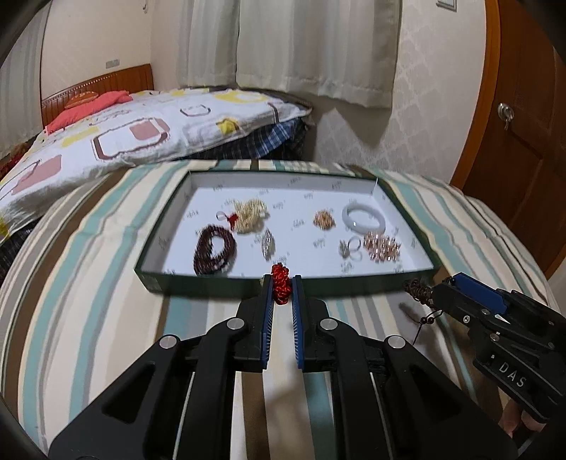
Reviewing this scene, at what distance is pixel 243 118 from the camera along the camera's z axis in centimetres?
72.1

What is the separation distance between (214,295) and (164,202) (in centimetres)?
19.7

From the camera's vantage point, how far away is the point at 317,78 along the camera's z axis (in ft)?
2.57

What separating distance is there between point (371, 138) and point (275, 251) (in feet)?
2.68

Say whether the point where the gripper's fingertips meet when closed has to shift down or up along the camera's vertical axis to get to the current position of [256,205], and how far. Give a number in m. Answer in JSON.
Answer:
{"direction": "up", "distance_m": 0.065}

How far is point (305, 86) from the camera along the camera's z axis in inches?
31.62

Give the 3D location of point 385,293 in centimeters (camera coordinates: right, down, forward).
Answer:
(11.3, 7.3, 21.6)

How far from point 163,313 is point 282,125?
0.83 meters

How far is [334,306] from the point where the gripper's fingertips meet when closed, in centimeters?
9.8

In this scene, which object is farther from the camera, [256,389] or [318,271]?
[318,271]

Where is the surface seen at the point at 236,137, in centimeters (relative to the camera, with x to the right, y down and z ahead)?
(-16.3, -32.1, 71.0)

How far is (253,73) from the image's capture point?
36.69 inches

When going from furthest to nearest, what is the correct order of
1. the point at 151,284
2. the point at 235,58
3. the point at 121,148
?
the point at 235,58 → the point at 121,148 → the point at 151,284

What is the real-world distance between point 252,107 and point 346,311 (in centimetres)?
83.1

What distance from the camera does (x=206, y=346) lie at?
0.212ft

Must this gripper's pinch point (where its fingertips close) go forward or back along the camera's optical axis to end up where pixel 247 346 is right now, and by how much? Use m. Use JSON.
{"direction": "back", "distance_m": 0.060}

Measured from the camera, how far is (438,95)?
55.4 centimetres

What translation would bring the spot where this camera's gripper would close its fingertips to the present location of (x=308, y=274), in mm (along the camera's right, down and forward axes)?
(28, 15, 100)

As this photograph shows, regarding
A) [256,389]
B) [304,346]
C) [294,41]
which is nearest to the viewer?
[304,346]

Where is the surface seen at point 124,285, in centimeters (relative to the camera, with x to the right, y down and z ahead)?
(-17.6, 6.3, 18.9)

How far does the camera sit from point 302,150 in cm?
109.9

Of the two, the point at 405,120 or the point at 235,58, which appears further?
the point at 235,58

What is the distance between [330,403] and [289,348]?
6.2 centimetres

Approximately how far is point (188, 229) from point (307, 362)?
0.802ft

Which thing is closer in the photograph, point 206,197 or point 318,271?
point 318,271

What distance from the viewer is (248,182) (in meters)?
0.35

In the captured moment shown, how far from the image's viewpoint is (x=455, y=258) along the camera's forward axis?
26.3 cm
